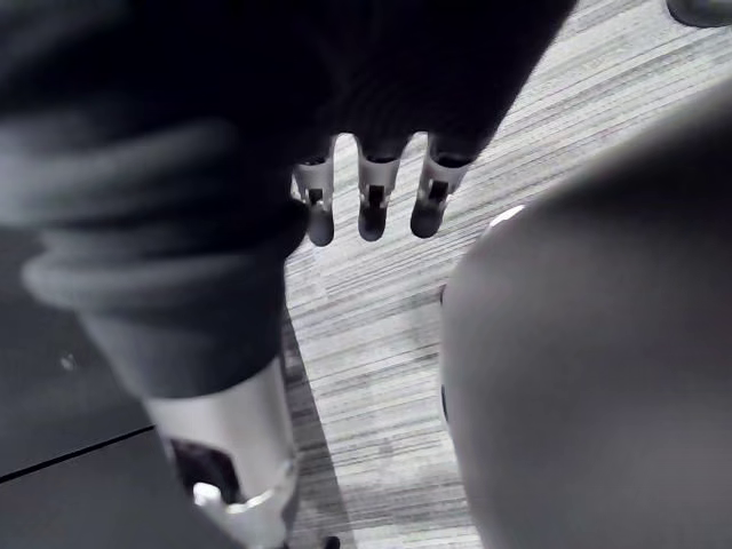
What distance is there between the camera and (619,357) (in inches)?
5.11

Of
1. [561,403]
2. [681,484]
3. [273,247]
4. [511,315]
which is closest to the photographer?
[273,247]

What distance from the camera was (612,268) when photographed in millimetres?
146

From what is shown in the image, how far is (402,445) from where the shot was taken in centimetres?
58.0

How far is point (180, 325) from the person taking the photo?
0.207 ft

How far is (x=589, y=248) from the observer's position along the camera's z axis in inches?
6.21

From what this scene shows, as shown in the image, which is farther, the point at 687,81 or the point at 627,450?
the point at 687,81

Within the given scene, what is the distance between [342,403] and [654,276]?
0.545m

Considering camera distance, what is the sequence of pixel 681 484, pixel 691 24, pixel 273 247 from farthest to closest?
pixel 691 24, pixel 681 484, pixel 273 247

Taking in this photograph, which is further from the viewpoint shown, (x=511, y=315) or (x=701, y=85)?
(x=701, y=85)

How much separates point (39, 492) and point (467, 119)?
395 millimetres

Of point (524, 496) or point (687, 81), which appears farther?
point (687, 81)

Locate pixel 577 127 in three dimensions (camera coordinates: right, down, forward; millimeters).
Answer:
(318, -232, 496)

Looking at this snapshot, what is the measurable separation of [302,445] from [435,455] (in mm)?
244

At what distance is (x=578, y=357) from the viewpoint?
5.52 inches

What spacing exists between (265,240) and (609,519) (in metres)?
0.144

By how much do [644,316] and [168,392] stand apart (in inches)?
6.26

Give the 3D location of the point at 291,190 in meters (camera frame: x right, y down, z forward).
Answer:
(-0.013, -0.019, 0.068)

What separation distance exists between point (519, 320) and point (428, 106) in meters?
0.127

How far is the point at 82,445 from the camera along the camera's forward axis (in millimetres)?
311

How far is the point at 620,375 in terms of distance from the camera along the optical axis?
0.418ft

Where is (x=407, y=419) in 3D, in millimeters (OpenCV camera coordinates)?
(86, 219, 576)

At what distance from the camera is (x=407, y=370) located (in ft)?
1.886
